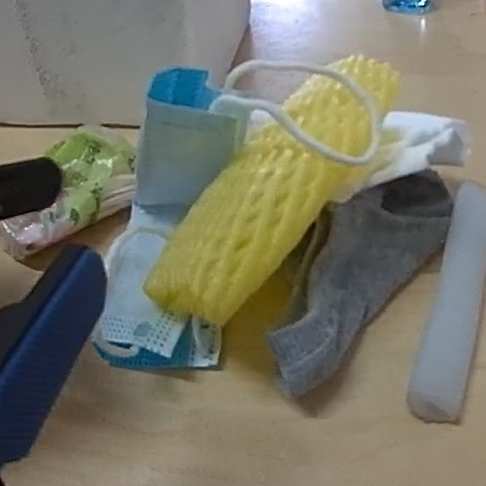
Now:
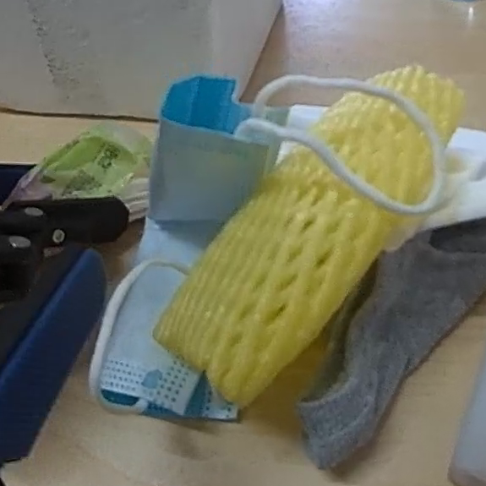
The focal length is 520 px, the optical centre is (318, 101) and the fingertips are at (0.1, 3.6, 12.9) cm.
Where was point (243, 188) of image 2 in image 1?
[216, 163]
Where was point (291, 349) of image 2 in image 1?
[258, 273]
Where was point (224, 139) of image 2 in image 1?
[200, 115]
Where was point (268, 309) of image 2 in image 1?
[237, 239]
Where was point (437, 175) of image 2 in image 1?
[374, 135]
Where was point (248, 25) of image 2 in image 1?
[218, 38]
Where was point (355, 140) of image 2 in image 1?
[308, 112]
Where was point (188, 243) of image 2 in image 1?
[171, 220]
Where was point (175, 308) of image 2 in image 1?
[161, 262]
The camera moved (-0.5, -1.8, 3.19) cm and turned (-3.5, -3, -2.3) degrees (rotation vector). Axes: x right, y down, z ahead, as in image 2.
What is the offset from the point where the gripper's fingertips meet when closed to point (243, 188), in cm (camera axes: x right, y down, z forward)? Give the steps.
Match in image 1: (216, 163)
Lens distortion: small
With the camera's turn undone = (216, 163) rotated by (3.5, 3, 2.3) degrees = (243, 127)
Parallax in y = 127 - 188 = -61 px
Pixels from centre = 127 - 101 = 26 px
Depth = (focal length * move down - pixels from centre * move ahead) / parallax = (520 * (-1.8) - 26 * 3.19) / (-61) = (-936 - 82.94) / (-61) = -1018.94 / (-61) = 16.7 cm
Right of the camera = (x - centre x) * depth / focal length = (243 - 318) * 16.7 / 520 = -2.4 cm
Down from the camera = (y - centre y) * depth / focal length = (188 - 101) * 16.7 / 520 = 2.8 cm
Offset = (right, down, depth) - fingertips = (-2.4, 2.8, 16.7) - (0.1, 3.6, 12.9) = (-2.5, -0.8, 3.8) cm
Between the fingers? no
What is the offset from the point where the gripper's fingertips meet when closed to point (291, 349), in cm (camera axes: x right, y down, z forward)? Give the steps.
Match in image 1: (258, 273)
Lens distortion: too large to triangulate
Depth ≈ 11.0 cm
Right of the camera ≈ -0.6 cm
Down from the camera ≈ 5.7 cm
Offset = (right, down, depth) - fingertips = (-0.6, 5.7, 11.0) - (0.1, 3.6, 12.9) = (-0.7, 2.1, -1.9) cm
Between the fingers? maybe
